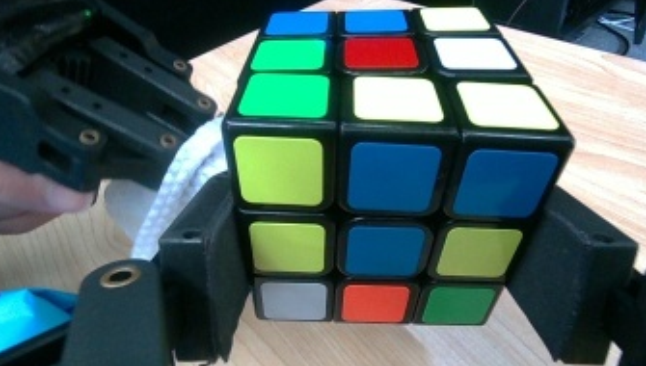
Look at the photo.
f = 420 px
closer to camera: the spot at (x=101, y=174) or the spot at (x=523, y=268)? the spot at (x=523, y=268)
Quick check: how far is the spot at (x=213, y=197) from the spot at (x=282, y=128)? 0.022 m
I wonder if the spot at (x=473, y=314) is further away from the camera than the spot at (x=189, y=156). no
What's the depth to the spot at (x=282, y=128)? 0.065 m
Next, the distance between the spot at (x=189, y=156) and the spot at (x=313, y=81). 0.069 m
Checking: how far is the spot at (x=213, y=197) from my camera right now? 0.078 m
